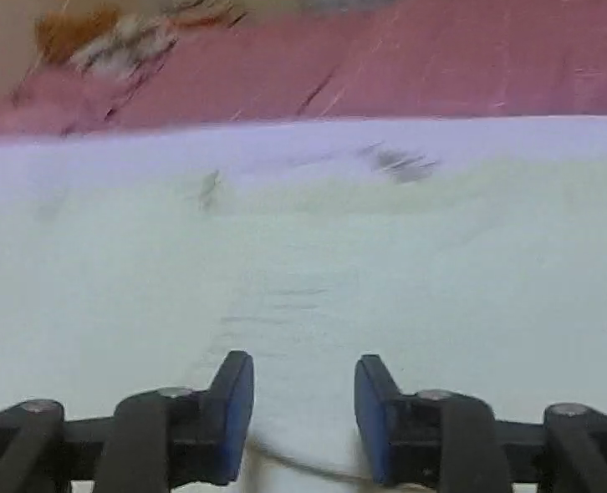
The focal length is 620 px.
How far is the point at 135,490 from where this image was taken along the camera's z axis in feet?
0.226

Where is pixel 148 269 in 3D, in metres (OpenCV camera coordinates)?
(-0.077, 0.012, 0.303)

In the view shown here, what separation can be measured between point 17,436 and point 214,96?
4.785 feet

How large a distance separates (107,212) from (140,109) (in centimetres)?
123.3

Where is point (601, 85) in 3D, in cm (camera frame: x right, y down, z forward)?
(55.0, -29.4, 102.8)

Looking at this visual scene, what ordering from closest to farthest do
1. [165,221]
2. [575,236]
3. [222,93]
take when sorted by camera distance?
[575,236]
[165,221]
[222,93]

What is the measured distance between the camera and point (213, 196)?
1.149ft

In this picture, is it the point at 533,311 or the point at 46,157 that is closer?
the point at 533,311

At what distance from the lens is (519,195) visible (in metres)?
0.286

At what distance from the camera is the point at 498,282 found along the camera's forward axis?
24.0 cm

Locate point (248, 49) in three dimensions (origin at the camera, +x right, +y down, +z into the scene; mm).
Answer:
(-166, -590, 1800)

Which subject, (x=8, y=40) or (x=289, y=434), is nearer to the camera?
(x=289, y=434)

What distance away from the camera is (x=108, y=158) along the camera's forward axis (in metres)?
0.440

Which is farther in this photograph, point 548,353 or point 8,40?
point 8,40

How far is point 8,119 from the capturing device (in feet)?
4.925

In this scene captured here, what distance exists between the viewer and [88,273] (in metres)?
0.309

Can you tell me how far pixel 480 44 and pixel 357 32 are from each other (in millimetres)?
490

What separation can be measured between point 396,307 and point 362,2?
2.374 meters

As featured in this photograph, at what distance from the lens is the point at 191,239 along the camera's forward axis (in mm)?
317

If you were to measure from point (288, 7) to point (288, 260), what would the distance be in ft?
7.879

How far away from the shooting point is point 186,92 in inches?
61.12

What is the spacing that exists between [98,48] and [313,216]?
169.3 centimetres

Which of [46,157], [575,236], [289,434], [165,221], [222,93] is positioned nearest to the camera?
[289,434]
